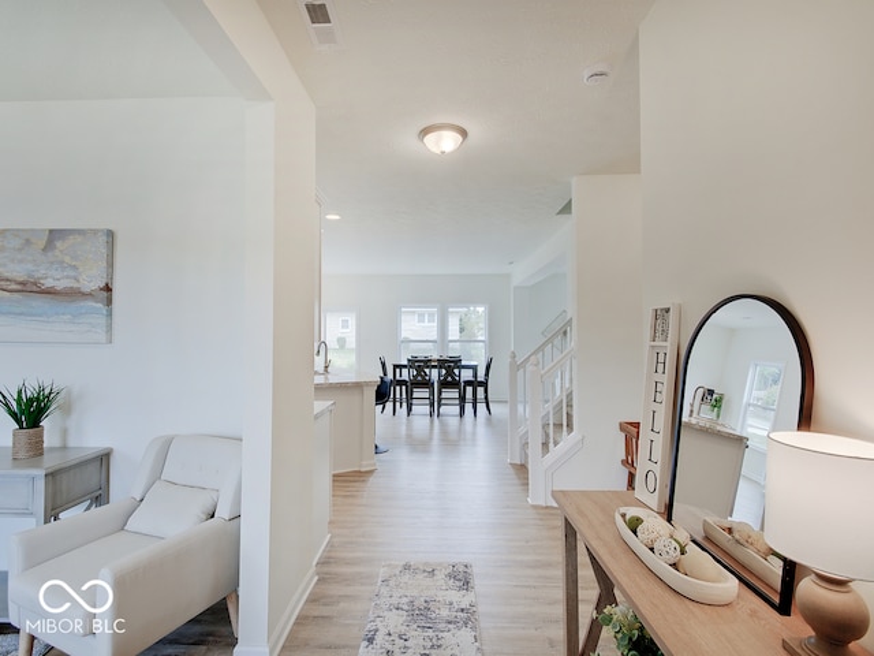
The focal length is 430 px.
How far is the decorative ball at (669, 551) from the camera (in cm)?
102.9
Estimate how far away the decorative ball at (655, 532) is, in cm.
111.9
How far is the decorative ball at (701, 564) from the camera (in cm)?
97.3
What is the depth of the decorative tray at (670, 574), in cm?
94.0
